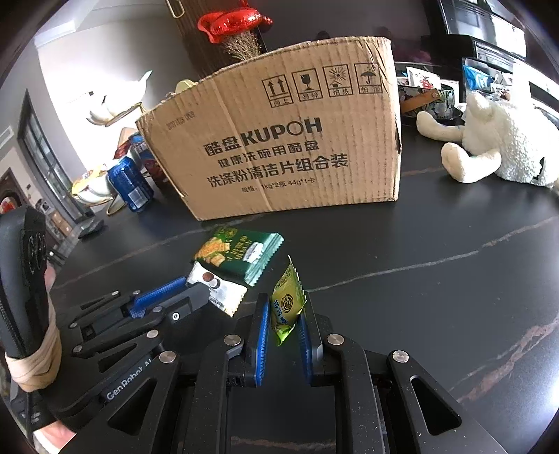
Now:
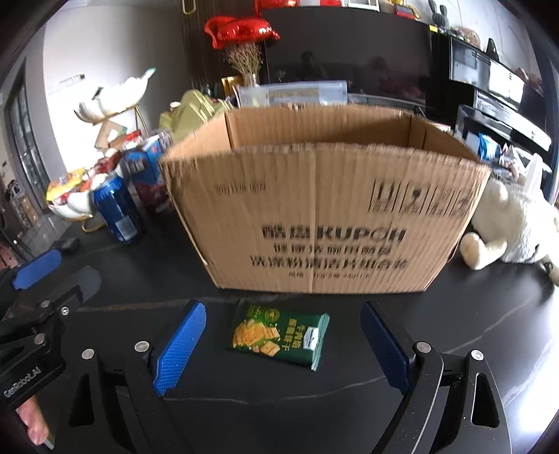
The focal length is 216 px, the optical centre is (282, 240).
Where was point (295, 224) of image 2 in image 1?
[224, 138]
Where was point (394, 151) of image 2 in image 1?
[267, 54]
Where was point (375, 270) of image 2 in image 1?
[316, 171]
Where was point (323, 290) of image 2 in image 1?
[280, 204]
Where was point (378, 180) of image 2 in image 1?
[265, 80]
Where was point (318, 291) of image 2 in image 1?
[277, 208]
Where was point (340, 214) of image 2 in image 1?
[251, 119]
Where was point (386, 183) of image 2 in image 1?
[272, 80]
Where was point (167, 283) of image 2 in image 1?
[164, 229]
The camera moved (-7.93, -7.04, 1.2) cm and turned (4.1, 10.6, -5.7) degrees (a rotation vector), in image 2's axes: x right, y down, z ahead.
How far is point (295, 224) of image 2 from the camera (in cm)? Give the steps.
Same point in image 1: (224, 138)
Lens distortion: too large to triangulate
Depth by eye ≈ 14.4 cm
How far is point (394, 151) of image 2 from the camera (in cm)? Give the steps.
Same point in image 1: (267, 54)
Lens distortion: too large to triangulate
Depth by eye ≈ 9.8 cm
